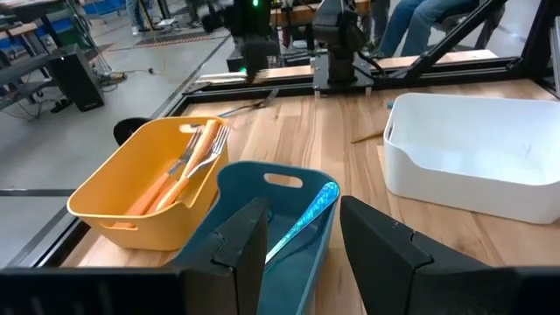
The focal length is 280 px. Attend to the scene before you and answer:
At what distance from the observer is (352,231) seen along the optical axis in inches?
3.65

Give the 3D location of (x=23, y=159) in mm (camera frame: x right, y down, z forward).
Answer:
(-2182, -1, 2365)

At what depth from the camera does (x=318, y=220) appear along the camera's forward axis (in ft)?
0.931

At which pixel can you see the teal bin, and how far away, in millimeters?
[262, 188], 346 millimeters

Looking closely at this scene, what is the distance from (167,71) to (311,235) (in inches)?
151.84

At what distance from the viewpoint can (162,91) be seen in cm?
310.7

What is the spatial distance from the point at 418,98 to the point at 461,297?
0.401 meters

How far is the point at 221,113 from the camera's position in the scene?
2.042 feet

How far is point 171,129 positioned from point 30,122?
3538 mm

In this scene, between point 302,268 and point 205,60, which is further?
point 205,60

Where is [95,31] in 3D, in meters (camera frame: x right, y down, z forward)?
(-3.440, -2.365, 5.184)

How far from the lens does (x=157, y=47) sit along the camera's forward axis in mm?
4598

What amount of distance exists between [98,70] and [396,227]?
14.206 ft

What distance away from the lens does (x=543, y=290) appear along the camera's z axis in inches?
1.41

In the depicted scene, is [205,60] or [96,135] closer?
[96,135]

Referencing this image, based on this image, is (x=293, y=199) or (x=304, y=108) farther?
(x=304, y=108)

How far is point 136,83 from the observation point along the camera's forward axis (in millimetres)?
3442

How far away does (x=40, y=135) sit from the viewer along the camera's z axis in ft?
8.829
